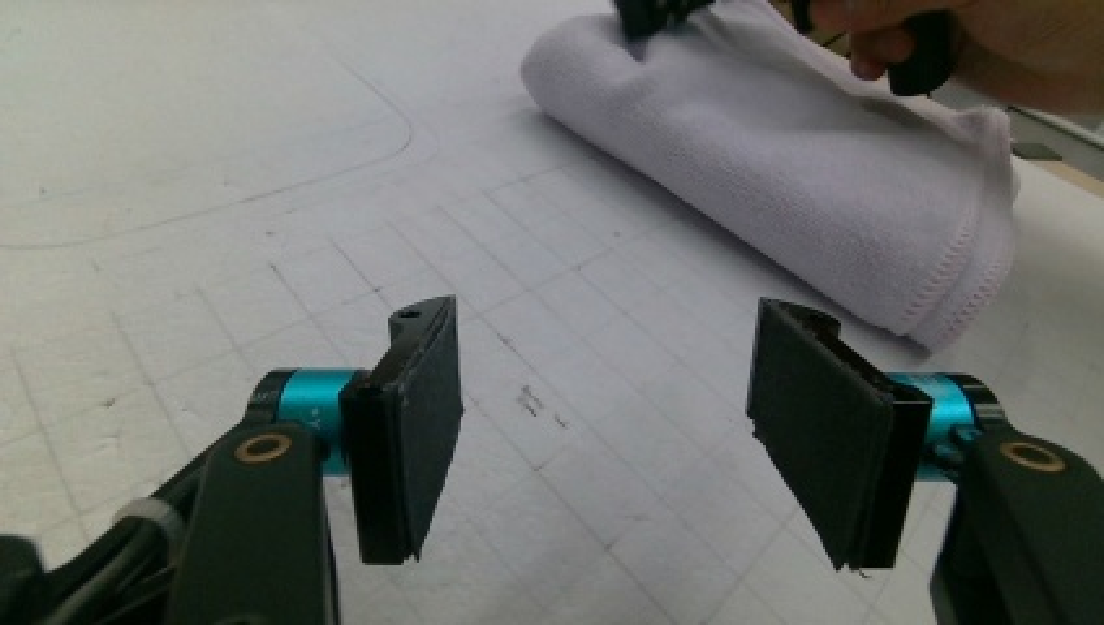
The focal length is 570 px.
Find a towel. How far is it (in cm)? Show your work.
Position in the image: (782, 144)
Endpoints: (546, 36), (1011, 253)
Apparent size = √((1011 − 546)² + (253 − 36)²) = 513 px
Actual size ≈ 18.9 cm
Depth = focal length × actual size / apparent size = 570 × 18.9 / 513 = 21.0 cm
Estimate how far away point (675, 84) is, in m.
0.221
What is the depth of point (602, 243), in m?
0.203
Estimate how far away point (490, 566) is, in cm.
11.8
